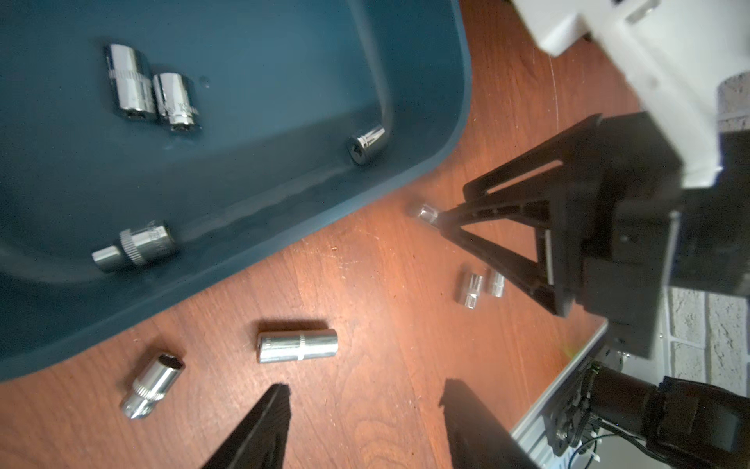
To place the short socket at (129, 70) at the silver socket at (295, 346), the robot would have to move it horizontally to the right in the image.
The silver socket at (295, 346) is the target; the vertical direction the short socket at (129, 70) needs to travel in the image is down.
